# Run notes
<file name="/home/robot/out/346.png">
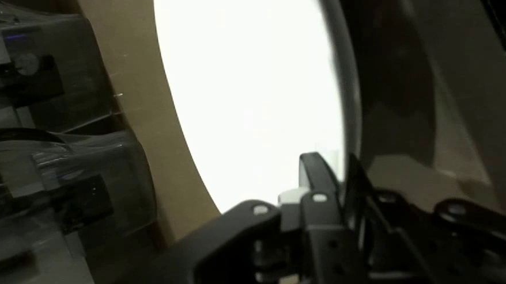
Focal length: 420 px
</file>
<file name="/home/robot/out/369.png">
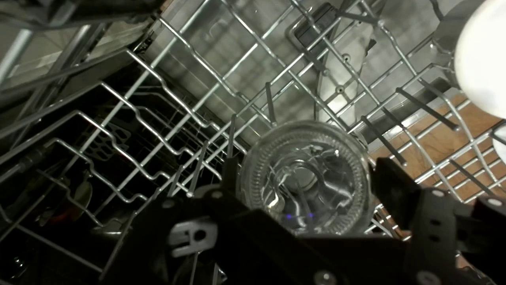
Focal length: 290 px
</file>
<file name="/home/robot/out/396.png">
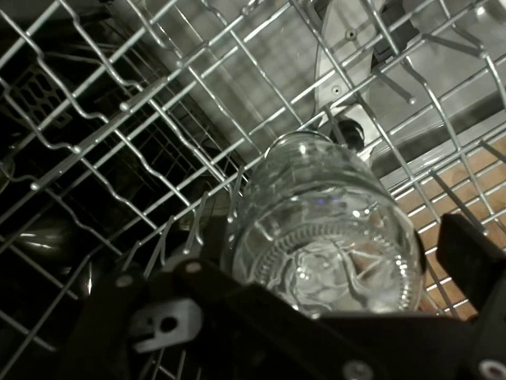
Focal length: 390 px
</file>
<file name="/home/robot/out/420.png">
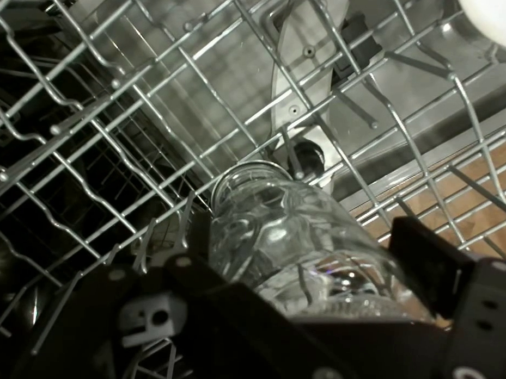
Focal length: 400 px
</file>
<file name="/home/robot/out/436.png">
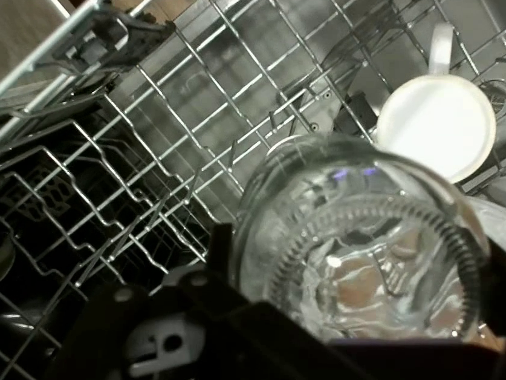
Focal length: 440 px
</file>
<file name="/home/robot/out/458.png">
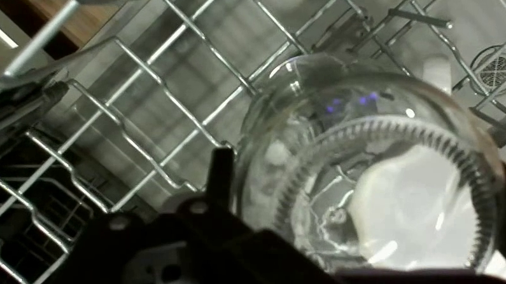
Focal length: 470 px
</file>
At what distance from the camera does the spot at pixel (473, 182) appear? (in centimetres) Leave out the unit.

14.2

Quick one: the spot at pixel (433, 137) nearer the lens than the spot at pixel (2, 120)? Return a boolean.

True

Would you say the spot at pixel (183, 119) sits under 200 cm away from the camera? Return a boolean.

True

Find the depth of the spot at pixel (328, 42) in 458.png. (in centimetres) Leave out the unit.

32.2

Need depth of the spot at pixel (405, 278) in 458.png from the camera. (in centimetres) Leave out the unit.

9.5

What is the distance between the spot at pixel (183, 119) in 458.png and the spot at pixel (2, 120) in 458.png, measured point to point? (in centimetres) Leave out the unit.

53.2

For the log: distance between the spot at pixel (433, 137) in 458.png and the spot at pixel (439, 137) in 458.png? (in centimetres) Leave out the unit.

0.2

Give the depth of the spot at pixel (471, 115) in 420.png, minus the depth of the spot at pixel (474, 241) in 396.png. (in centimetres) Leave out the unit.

13.5

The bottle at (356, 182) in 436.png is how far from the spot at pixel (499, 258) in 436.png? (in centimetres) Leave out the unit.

5.1

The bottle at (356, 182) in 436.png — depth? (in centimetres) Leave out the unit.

15.7

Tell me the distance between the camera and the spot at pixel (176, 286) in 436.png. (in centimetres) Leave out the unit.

11.7

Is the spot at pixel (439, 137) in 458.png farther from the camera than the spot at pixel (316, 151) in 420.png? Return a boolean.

False

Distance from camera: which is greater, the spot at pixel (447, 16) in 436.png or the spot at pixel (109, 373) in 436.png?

spot at pixel (447, 16) in 436.png

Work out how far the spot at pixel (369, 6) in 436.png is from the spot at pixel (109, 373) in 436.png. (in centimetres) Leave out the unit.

39.4

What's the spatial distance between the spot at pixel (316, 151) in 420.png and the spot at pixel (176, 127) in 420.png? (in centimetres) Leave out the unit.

45.1

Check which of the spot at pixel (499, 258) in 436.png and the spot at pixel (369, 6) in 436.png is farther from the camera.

spot at pixel (369, 6) in 436.png

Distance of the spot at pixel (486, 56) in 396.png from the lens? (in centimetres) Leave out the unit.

25.0

